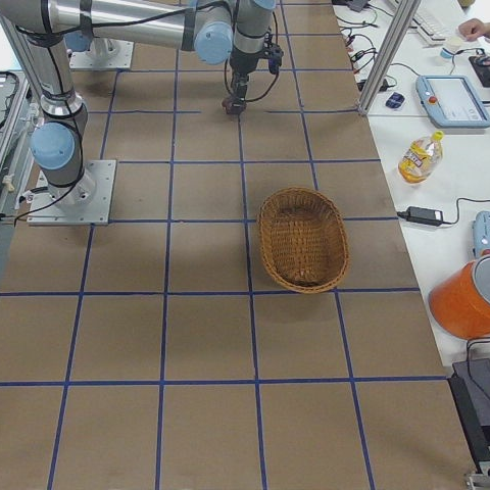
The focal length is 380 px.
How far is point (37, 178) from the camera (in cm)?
125.6
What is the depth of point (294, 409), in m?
0.912
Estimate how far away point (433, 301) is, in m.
1.095
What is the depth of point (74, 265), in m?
1.111
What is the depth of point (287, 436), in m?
0.886
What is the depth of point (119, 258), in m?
1.121
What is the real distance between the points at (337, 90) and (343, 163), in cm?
37.5
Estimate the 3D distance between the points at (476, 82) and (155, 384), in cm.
177.7
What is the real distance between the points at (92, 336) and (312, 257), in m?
0.653
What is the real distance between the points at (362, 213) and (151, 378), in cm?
80.1
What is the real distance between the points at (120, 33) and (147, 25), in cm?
5.5
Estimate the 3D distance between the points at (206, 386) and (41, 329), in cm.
46.8
